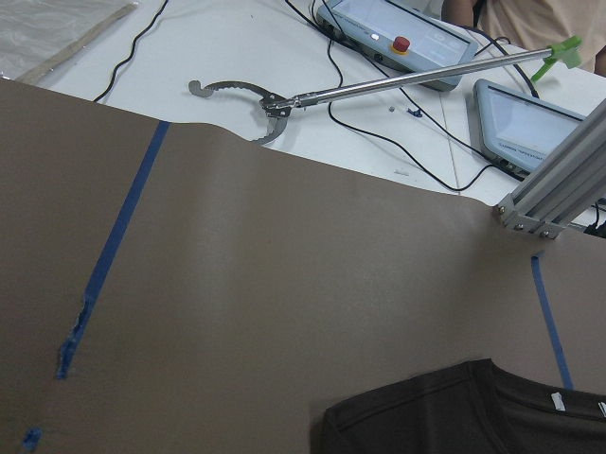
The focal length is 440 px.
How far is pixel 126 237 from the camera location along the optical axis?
0.347 metres

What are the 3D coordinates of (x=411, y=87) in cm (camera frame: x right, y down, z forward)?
(19.7, -25.9, 80.3)

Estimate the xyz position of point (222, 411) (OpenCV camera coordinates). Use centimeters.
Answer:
(-5.3, 12.1, 29.2)

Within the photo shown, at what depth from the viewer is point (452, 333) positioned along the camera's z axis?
38.1cm

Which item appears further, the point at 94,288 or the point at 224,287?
the point at 224,287

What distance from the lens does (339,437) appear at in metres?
0.302

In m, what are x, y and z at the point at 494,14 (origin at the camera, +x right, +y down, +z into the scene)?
(0.525, -0.591, 1.204)

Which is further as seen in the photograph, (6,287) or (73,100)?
(73,100)

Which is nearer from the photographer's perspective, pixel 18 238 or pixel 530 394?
pixel 18 238

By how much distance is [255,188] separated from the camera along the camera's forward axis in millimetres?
415

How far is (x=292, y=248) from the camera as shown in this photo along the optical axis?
38.6 centimetres

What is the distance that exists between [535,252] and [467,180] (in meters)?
0.233

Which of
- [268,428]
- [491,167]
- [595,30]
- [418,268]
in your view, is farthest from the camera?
[595,30]

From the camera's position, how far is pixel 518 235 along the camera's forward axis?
0.478 metres

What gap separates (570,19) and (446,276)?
111.2 cm

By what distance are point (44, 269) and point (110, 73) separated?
39.5cm

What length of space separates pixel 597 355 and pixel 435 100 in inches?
20.53

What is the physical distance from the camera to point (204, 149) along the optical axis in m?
0.425

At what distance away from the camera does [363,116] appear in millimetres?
706

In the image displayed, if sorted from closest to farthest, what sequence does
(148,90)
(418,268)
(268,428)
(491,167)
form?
(268,428) → (418,268) → (148,90) → (491,167)

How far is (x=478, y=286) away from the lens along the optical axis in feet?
1.386

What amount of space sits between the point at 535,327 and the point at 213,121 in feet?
1.522

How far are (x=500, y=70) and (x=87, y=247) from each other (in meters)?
0.907
